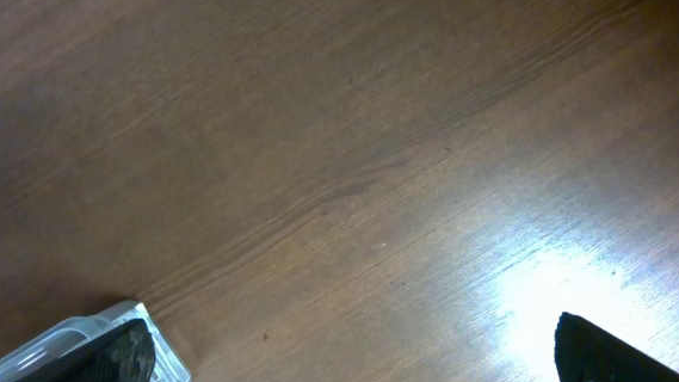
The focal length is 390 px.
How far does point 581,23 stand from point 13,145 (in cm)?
59.4

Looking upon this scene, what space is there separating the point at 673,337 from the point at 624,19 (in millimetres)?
347

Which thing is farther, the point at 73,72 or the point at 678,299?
the point at 678,299

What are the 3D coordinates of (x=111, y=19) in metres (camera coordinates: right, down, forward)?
(-0.227, -0.170, 0.385)

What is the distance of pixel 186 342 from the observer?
1.288 ft

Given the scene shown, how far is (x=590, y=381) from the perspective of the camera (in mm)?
73

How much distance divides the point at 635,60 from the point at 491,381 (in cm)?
37.5

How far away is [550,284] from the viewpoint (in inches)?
16.14

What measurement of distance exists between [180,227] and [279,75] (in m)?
0.183

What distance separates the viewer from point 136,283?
0.389 metres

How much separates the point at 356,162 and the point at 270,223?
4.22 inches

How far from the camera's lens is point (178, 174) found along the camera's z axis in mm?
389

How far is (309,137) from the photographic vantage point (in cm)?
39.5

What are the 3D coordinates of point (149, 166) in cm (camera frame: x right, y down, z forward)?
(-19.1, -2.4, 38.8)

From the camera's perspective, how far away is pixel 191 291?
39.2 centimetres

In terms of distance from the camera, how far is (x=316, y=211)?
39.6cm

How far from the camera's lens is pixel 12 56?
38.2 centimetres

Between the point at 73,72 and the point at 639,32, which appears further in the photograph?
the point at 639,32

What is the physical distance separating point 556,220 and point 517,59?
175 millimetres

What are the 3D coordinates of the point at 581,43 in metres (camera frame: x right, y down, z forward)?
(0.255, -0.155, 0.407)
